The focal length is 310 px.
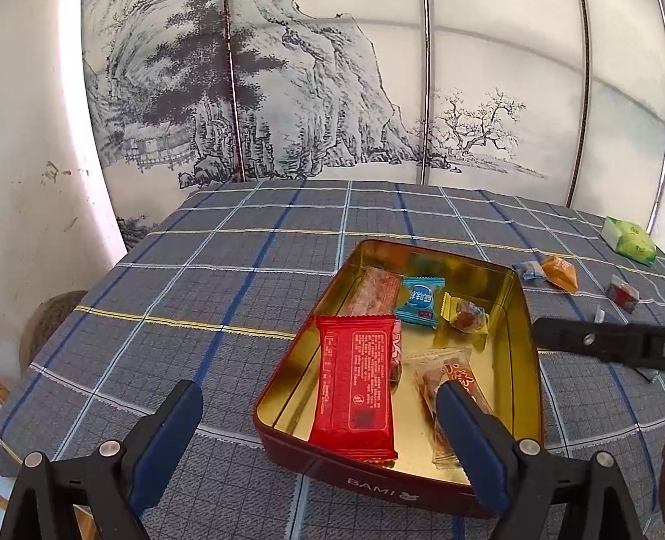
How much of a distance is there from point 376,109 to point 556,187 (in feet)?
1.926

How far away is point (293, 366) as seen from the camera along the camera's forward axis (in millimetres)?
210

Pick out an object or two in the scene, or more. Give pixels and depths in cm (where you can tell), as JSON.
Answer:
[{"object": "yellow-wrapped candy", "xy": [465, 313], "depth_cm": 27.1}, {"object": "orange packet", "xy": [560, 273], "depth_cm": 33.1}, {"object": "green pack", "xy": [630, 240]}, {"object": "red packet", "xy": [355, 383], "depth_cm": 20.3}, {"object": "pink bar", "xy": [377, 293], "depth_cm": 30.2}, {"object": "small blue-grey packet", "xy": [528, 270], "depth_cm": 34.6}]

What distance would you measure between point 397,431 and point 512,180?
0.830 m

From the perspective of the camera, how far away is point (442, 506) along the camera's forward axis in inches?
5.27

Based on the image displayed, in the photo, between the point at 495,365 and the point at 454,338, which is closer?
the point at 495,365

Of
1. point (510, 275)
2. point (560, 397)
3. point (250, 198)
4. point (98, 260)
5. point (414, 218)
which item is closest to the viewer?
point (560, 397)

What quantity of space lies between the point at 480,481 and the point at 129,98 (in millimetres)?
1023

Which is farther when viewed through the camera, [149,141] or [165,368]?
[149,141]

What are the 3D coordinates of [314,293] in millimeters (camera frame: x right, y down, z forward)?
(-20, 25, 337)

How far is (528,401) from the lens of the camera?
0.175m

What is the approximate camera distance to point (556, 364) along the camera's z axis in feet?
0.781

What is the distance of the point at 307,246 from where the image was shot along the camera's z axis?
1.406 feet

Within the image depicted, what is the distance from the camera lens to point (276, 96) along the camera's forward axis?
2.271ft

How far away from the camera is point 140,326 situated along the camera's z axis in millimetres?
289

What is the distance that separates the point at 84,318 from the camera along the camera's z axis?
0.975 ft

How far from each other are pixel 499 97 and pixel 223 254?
0.787 metres

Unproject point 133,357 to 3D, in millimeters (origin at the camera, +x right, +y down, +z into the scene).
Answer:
(-197, 83, 251)
